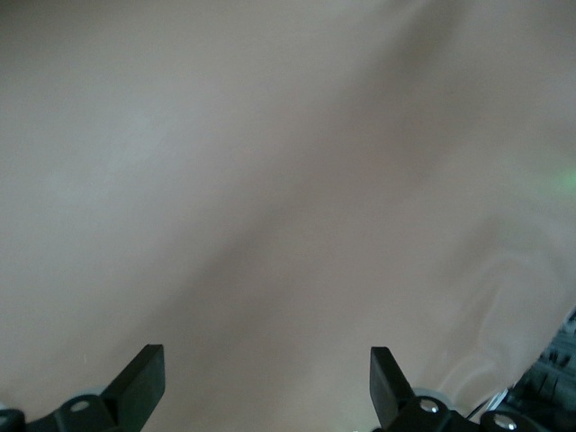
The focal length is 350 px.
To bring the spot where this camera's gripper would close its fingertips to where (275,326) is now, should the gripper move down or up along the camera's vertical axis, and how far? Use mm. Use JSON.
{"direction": "down", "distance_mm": 120}

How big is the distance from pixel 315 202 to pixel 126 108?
0.325 meters

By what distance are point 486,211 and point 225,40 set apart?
2.017 ft

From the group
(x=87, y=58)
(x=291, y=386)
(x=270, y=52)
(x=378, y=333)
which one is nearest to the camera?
(x=87, y=58)

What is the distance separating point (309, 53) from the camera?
0.583 m

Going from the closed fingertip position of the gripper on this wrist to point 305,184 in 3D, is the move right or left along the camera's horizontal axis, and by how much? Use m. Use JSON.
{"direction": "right", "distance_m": 0.035}

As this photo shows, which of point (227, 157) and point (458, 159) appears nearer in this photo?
point (227, 157)

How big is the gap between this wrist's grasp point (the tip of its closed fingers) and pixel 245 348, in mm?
448

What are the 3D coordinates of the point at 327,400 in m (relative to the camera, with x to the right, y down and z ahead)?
(0.067, 0.332, 0.639)

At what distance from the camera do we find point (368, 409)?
67.0 cm

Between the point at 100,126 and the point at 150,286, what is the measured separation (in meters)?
0.242

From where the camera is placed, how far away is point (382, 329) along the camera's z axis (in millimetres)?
670

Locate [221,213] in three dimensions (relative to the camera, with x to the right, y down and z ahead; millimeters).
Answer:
(-109, -10, 553)

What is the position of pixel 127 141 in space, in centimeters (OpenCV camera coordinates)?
(-23.6, -11.3, 50.0)

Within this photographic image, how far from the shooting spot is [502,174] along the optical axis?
2.452 ft

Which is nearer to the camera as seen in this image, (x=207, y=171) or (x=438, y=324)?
(x=207, y=171)

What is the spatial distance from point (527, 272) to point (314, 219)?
0.552 metres

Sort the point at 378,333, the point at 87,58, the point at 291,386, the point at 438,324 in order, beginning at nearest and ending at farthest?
the point at 87,58 → the point at 291,386 → the point at 378,333 → the point at 438,324

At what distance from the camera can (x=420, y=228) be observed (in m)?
0.684

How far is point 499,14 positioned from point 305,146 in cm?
51.7

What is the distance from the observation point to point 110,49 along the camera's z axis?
48.5 centimetres

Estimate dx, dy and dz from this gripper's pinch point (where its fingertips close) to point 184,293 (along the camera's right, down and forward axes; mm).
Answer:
(-154, 53, 377)

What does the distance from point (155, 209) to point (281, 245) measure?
0.207 metres

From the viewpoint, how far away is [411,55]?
0.650 meters

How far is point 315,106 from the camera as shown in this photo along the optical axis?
593 millimetres

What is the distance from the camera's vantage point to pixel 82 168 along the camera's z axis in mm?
484

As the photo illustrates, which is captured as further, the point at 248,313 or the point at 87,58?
the point at 248,313
